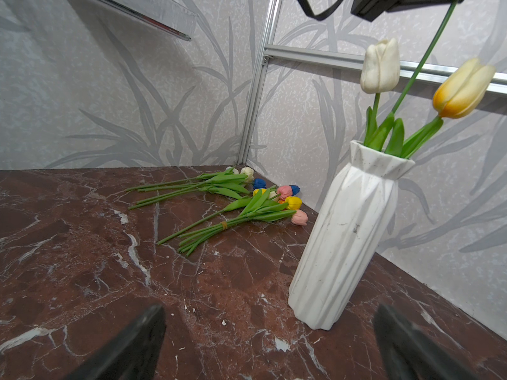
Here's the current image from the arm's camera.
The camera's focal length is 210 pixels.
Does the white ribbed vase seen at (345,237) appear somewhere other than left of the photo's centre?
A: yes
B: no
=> A: yes
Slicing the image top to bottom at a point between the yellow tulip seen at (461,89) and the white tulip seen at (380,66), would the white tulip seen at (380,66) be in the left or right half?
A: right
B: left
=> B: left
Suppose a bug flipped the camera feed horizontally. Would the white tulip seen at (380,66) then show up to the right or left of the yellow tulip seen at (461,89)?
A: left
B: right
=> B: right
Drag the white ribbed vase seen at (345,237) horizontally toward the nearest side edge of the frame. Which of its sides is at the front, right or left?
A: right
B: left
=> A: right
